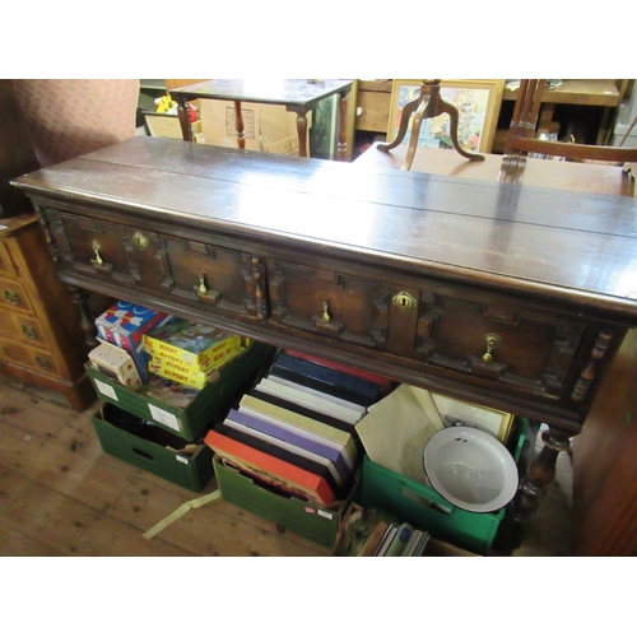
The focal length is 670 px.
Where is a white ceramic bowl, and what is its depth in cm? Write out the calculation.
Pixel: (470, 469)
Endpoints: (428, 441), (512, 497)
Apparent span = √((512 - 428)² + (497 - 441)²) = 101 px
Physical span ≈ 25.8 cm
Depth = focal length × physical span / apparent span = 670 × 25.8 / 101 = 171.1 cm
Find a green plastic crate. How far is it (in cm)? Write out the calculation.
Pixel: (198, 407)
Endpoints: (101, 398), (271, 354)
Apparent span = √((271 - 101)² + (398 - 354)²) = 176 px
Physical span ≈ 50.0 cm
Depth = focal length × physical span / apparent span = 670 × 50.0 / 176 = 190.3 cm
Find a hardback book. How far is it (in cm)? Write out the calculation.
Pixel: (270, 466)
Endpoints: (207, 435), (335, 498)
Apparent span = √((335 - 207)² + (498 - 435)²) = 143 px
Physical span ≈ 36.1 cm
Depth = focal length × physical span / apparent span = 670 × 36.1 / 143 = 169.1 cm
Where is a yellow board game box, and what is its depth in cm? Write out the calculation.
Pixel: (191, 344)
Endpoints: (144, 340), (240, 348)
Apparent span = √((240 - 144)² + (348 - 340)²) = 96 px
Physical span ≈ 27.0 cm
Depth = focal length × physical span / apparent span = 670 × 27.0 / 96 = 188.4 cm
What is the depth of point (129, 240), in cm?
161.9
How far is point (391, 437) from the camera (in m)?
1.73
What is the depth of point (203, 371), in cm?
186.3
